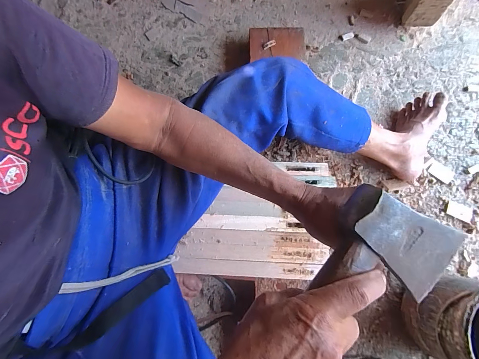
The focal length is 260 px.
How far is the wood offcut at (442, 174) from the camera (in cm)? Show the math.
Endpoints: (430, 165), (452, 180)
True span ~ 6.9 cm
Apparent span = sqrt((452 - 430)**2 + (180 - 165)**2) = 27 px
Depth = focal length * true span / apparent span = 260 * 6.9 / 27 = 66.4 cm
